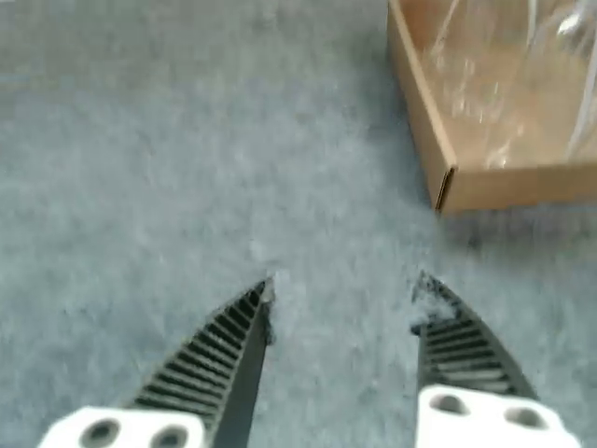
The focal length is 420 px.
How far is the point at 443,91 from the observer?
0.280 meters

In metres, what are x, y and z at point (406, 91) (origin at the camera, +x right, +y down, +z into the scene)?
(0.069, -0.084, 0.267)

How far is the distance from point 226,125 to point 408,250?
14.9 cm

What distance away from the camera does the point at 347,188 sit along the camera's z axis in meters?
0.248

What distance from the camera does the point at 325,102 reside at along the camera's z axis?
0.289 m

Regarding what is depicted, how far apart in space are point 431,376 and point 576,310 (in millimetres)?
150

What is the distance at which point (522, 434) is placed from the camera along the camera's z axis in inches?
2.78

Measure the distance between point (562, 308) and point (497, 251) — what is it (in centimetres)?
3.8

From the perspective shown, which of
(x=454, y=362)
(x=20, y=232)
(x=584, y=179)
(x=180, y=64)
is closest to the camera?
(x=454, y=362)

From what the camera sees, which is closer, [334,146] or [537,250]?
[537,250]

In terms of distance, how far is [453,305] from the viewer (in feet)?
0.346

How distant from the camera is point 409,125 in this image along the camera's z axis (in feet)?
0.872

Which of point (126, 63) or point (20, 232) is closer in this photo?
point (20, 232)

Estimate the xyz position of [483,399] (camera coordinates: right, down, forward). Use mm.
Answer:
(34, 32, 78)

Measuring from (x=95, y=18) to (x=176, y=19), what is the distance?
0.078 meters

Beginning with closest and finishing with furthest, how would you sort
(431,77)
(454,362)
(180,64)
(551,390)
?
(454,362) → (551,390) → (431,77) → (180,64)

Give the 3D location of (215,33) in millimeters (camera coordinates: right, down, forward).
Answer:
(-68, -156, 345)

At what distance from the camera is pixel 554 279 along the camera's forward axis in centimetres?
20.6

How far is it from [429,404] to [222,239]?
175 millimetres

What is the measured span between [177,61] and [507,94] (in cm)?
24.0

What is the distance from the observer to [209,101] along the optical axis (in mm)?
301

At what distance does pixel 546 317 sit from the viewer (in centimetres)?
19.7

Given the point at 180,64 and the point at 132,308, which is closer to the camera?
the point at 132,308
